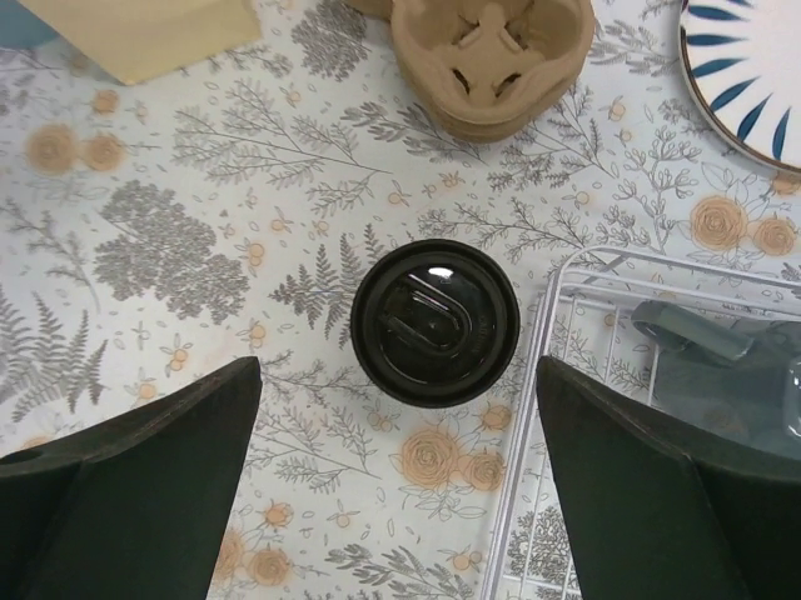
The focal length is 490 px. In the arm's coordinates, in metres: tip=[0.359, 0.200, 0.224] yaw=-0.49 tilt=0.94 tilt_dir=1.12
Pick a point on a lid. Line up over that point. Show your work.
Lid: at (434, 315)
Going straight down, the gripper lands at: (410, 356)
Error right in the image: about 0.012 m
Error up in the image: about 0.021 m
Image right, in the arm's axes = (cos(yaw), sin(yaw)) = (cos(-0.49), sin(-0.49)) = (0.882, -0.471)
Image up, in the arm's axes = (-sin(yaw), cos(yaw)) = (0.471, 0.882)
Move = error right * image right + error up * image up = 0.012 * (0.882, -0.471) + 0.021 * (0.471, 0.882) = (0.020, 0.013) m
Target = tip + move = (0.359, 0.200) + (0.020, 0.013) = (0.379, 0.213) m
Distance to move = sqrt(0.020^2 + 0.013^2) = 0.024 m
Already lined up (within 0.02 m)? 0.024 >= 0.02, so no
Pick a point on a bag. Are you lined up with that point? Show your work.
Bag: at (140, 40)
Going straight down, the gripper lands at: (410, 356)
Error right in the image: about -0.183 m
Error up in the image: about 0.209 m
Image right, in the arm's axes = (cos(yaw), sin(yaw)) = (cos(-0.49), sin(-0.49)) = (0.882, -0.471)
Image up, in the arm's axes = (-sin(yaw), cos(yaw)) = (0.471, 0.882)
Move = error right * image right + error up * image up = -0.183 * (0.882, -0.471) + 0.209 * (0.471, 0.882) = (-0.063, 0.271) m
Target = tip + move = (0.359, 0.200) + (-0.063, 0.271) = (0.296, 0.471) m
Distance to move = sqrt((-0.063)^2 + 0.271^2) = 0.278 m
Lined up (within 0.02 m)? 0.278 >= 0.02, so no
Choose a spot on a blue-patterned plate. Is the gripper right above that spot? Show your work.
Blue-patterned plate: at (741, 59)
Going straight down, the gripper lands at: (410, 356)
Error right in the image: about 0.229 m
Error up in the image: about 0.205 m
Image right, in the arm's axes = (cos(yaw), sin(yaw)) = (cos(-0.49), sin(-0.49)) = (0.882, -0.471)
Image up, in the arm's axes = (-sin(yaw), cos(yaw)) = (0.471, 0.882)
Move = error right * image right + error up * image up = 0.229 * (0.882, -0.471) + 0.205 * (0.471, 0.882) = (0.299, 0.073) m
Target = tip + move = (0.359, 0.200) + (0.299, 0.073) = (0.658, 0.273) m
Distance to move = sqrt(0.299^2 + 0.073^2) = 0.308 m
Lined up (within 0.02 m)? 0.308 >= 0.02, so no
